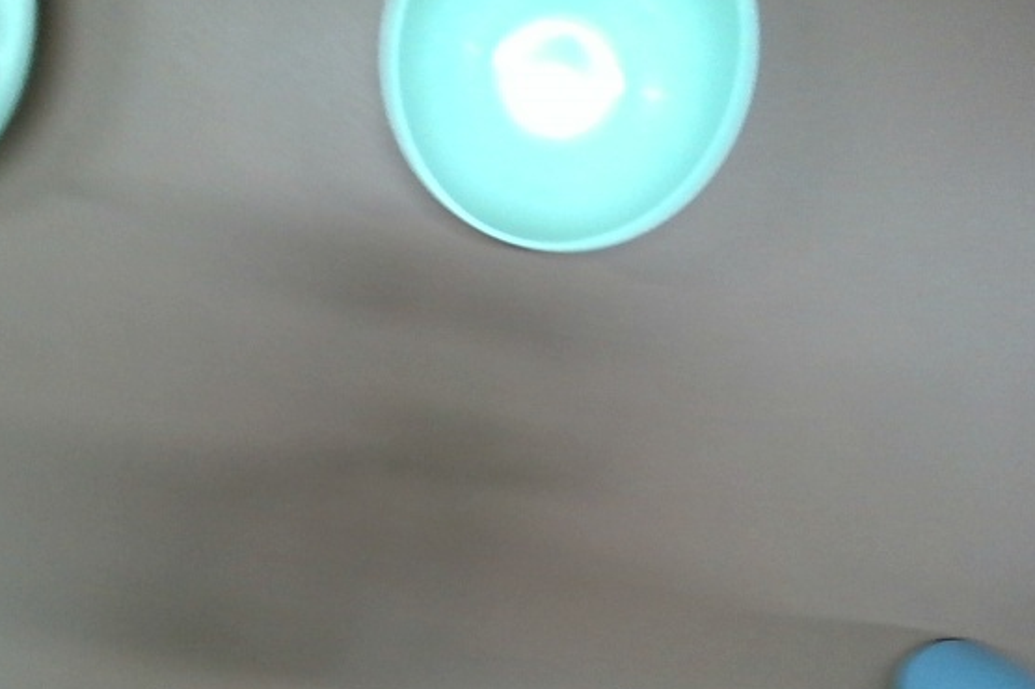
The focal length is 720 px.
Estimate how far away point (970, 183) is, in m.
0.33
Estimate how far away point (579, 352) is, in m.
0.36
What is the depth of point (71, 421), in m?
0.38
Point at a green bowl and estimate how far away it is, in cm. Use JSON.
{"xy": [564, 114], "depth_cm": 31.2}
